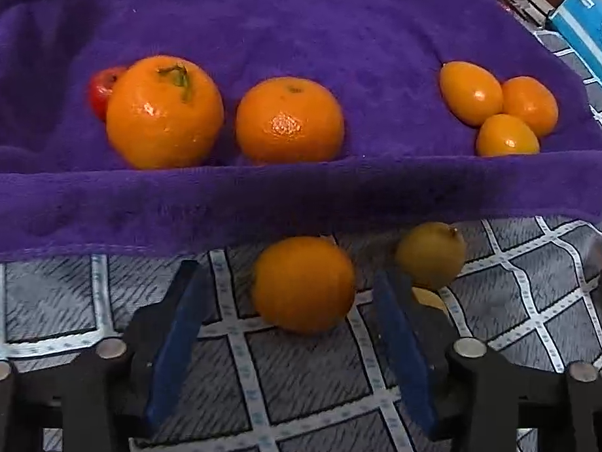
The loose orange at (303,283) is approximately 3.2cm in width.
Of the loose orange at (303,283) and the purple towel at (231,21), the shallower in depth is the loose orange.
The segment joining the purple towel at (231,21) and the loose orange at (303,283) has a length of 16.6cm.
